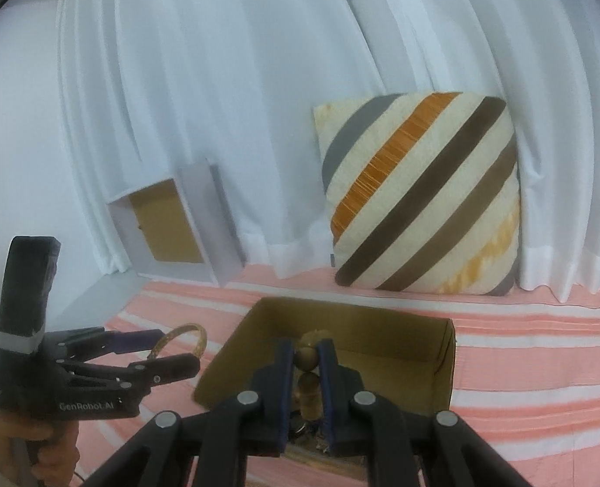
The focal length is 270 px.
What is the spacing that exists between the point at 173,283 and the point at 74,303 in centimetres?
57.9

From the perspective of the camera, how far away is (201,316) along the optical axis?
1.851 feet

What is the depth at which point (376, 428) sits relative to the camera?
0.180ft

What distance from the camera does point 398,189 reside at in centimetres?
42.7

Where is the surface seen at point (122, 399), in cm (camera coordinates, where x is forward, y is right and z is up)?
(10.3, -9.8, -8.1)

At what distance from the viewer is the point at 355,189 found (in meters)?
0.470

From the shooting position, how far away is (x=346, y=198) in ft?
1.589

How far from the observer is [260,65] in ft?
1.458

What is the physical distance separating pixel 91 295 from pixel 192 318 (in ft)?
2.188

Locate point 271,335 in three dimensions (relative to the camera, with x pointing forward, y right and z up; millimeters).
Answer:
(427, -48, -153)

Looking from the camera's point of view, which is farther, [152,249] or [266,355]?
[152,249]

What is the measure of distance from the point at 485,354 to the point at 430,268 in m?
0.184

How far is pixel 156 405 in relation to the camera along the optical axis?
0.347 meters

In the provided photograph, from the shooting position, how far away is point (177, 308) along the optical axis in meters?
0.613

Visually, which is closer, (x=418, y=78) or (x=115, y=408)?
(x=115, y=408)

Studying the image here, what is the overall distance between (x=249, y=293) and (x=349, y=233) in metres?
0.272

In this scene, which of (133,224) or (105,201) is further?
(133,224)

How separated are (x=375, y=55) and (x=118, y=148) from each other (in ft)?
2.740

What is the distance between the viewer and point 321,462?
0.667 feet

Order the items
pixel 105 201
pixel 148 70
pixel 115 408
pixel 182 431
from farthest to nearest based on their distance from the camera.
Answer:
pixel 105 201 → pixel 148 70 → pixel 115 408 → pixel 182 431

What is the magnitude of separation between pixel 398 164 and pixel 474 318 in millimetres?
298

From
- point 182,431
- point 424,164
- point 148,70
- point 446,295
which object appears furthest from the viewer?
point 148,70

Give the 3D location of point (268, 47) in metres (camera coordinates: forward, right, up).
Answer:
(0.429, -0.063, 0.397)
